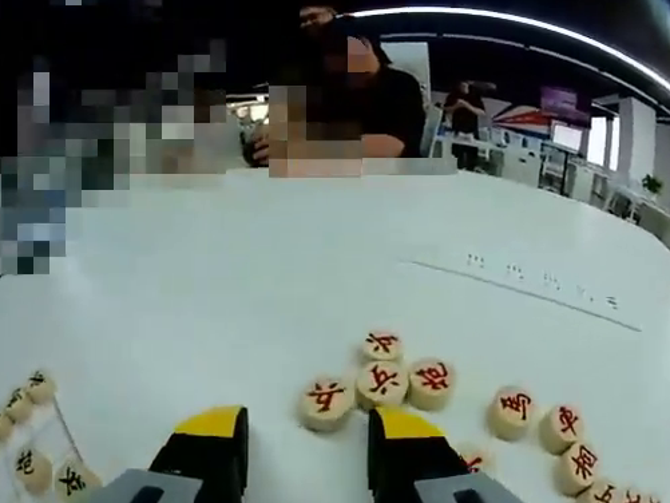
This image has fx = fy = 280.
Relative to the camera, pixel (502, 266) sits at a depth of 242 millimetres.
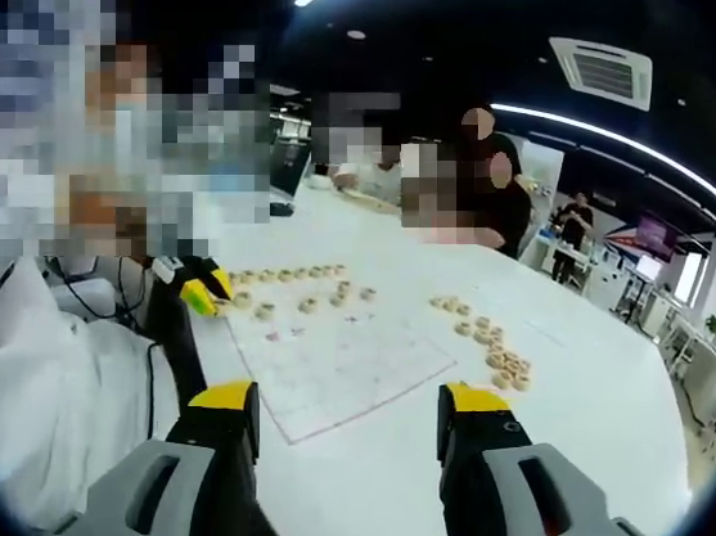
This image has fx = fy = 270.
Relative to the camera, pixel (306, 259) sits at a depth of 555 millimetres.
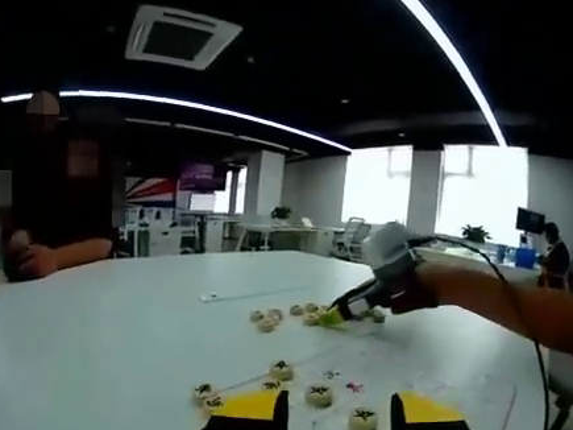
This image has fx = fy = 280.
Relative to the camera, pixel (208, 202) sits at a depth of 3419 millimetres.
